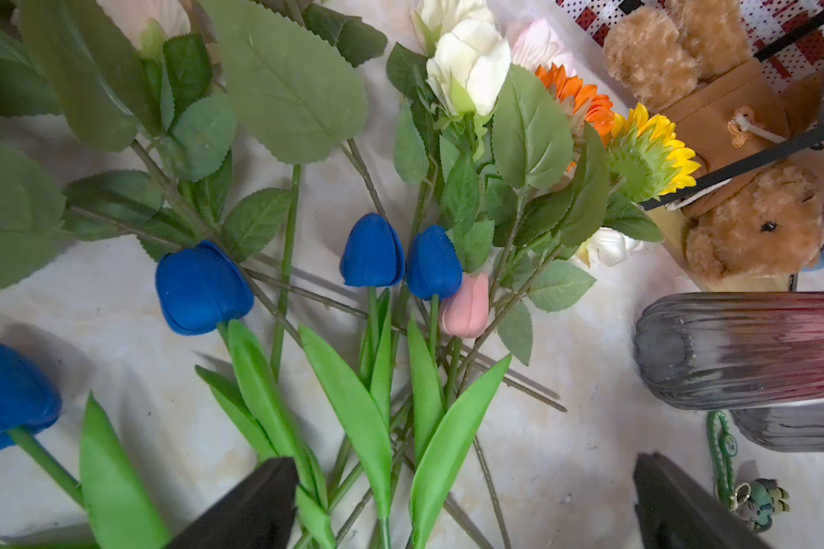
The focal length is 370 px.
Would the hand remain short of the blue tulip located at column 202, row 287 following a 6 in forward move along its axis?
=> Nope.
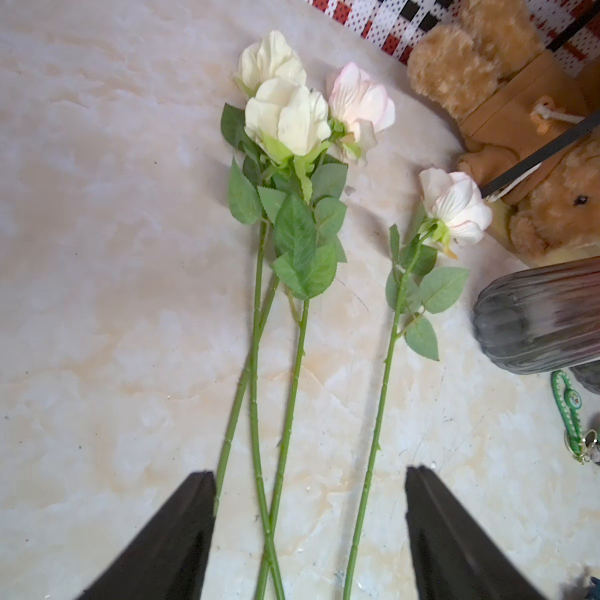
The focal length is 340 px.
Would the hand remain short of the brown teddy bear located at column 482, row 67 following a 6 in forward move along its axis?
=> Yep.
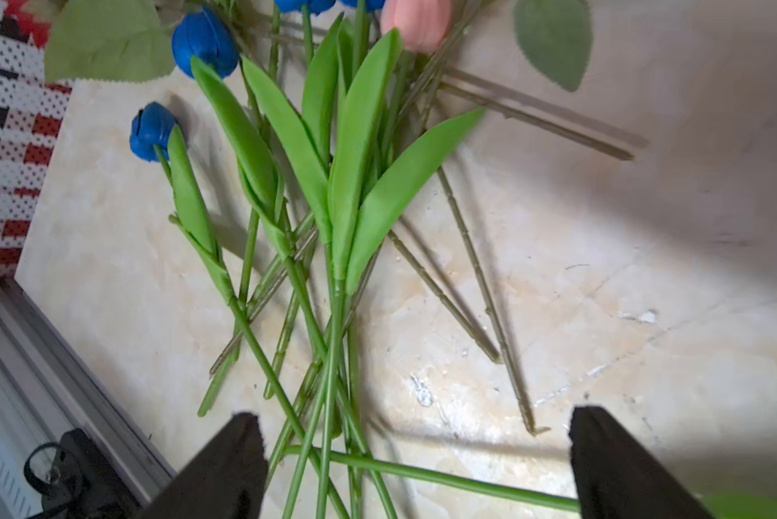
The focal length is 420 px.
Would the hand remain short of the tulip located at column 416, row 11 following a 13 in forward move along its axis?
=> Nope.
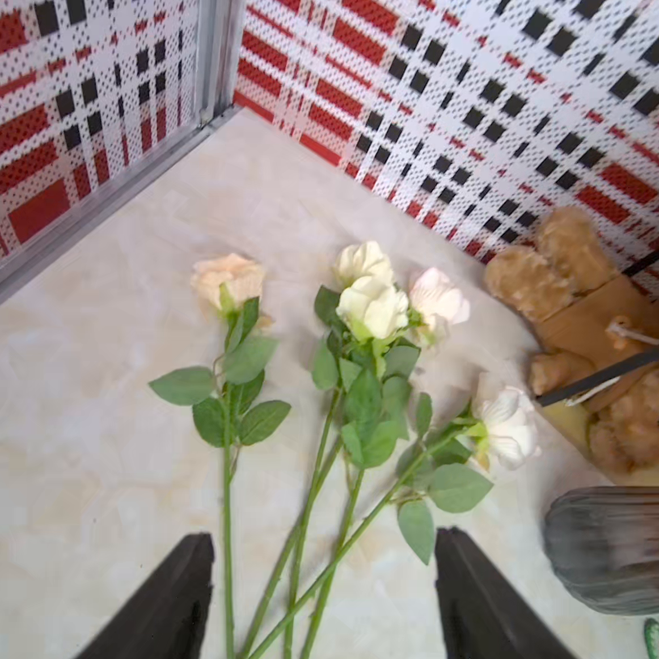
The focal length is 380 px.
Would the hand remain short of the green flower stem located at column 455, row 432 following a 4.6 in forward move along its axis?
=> Yep.
